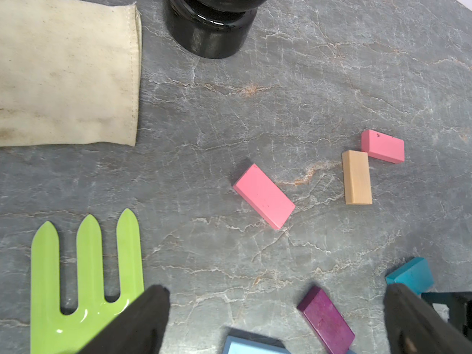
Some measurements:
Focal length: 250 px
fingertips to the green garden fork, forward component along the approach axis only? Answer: 4.1 cm or so.
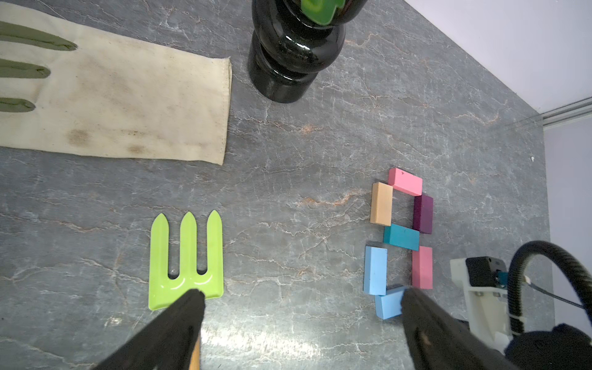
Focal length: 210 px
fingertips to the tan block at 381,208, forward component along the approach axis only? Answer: 20.3 cm or so.
